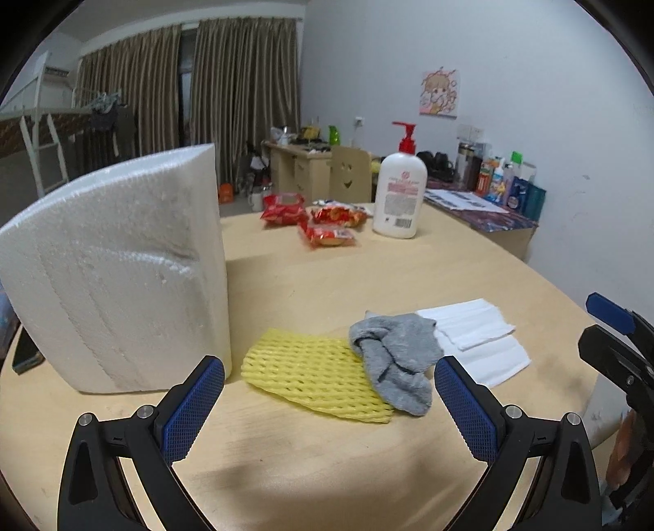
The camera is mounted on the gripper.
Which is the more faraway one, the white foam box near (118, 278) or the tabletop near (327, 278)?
the tabletop
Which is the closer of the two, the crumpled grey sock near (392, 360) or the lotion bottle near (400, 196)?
the crumpled grey sock
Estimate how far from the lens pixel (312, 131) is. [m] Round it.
2.43 meters
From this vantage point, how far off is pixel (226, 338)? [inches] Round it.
7 inches
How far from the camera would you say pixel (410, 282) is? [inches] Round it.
12 inches
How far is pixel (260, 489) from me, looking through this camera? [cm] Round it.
11 centimeters
